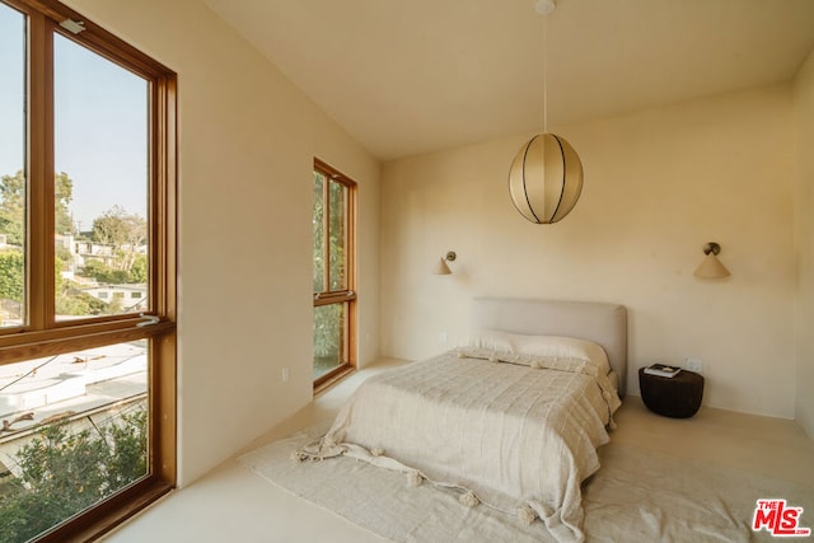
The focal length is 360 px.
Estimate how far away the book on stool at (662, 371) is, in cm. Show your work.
Opposite edges: (644, 367), (679, 373)
Actual span across the view ≈ 30.8 cm
Span in pixels = √((679 - 644)² + (373 - 367)²) = 36 px
Distance from the camera = focal length × actual span / span in pixels = 360 × 30.8 / 36 = 308.0 cm
